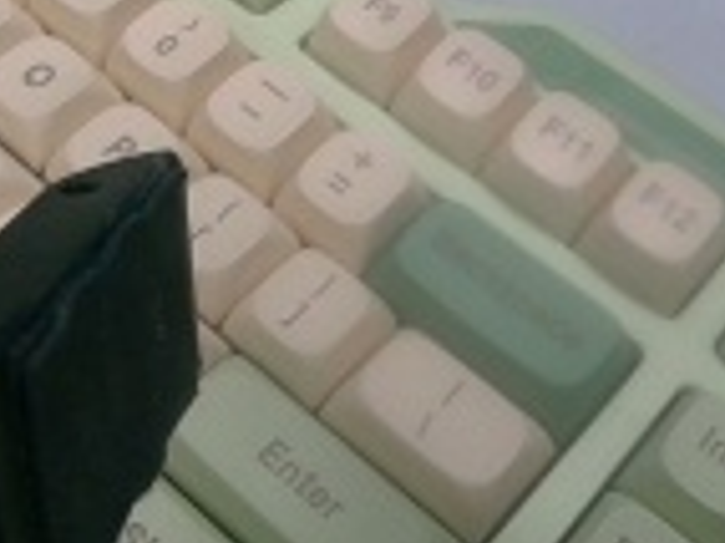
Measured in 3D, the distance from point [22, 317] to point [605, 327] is 10 cm.
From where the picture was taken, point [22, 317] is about 7 cm away.
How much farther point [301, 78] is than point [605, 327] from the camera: 3 cm.
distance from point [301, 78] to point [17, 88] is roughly 4 cm
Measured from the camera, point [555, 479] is 15 cm away.
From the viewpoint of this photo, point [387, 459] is 14 cm away.
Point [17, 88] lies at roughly 17 cm from the camera.
